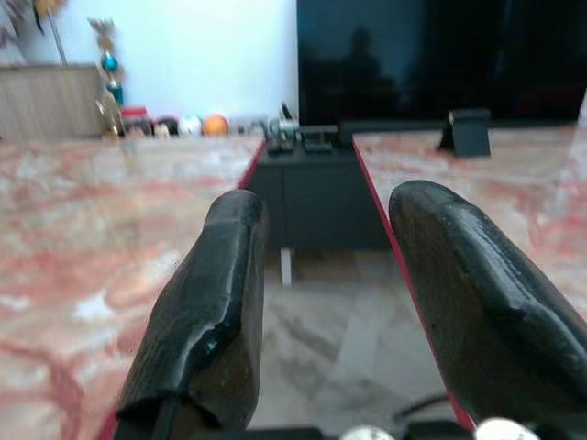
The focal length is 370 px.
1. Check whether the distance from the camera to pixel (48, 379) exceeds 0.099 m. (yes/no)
yes
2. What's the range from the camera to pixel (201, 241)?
0.072 m
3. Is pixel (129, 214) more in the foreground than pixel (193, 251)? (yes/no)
no
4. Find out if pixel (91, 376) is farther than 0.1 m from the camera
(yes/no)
yes
